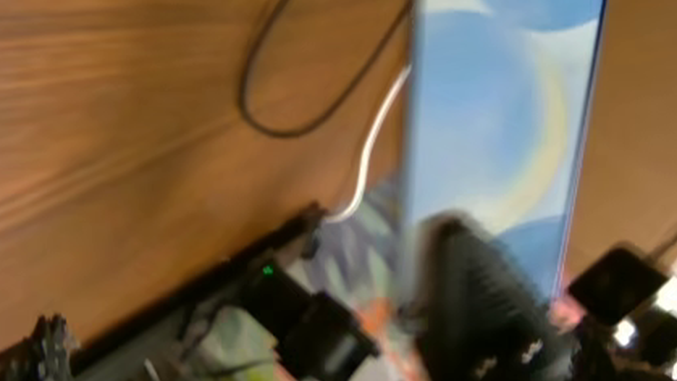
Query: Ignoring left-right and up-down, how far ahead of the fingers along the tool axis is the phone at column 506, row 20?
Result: For the fingertips to be even with the phone at column 506, row 20, the arm must advance 0.13 metres.
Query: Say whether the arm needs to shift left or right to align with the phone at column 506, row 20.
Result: From the hand's current position, the phone at column 506, row 20 is to the right.
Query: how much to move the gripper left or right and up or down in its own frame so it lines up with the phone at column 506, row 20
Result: To center the phone at column 506, row 20 on the tool axis, the gripper moves 0.07 metres to the right and 0.04 metres up.
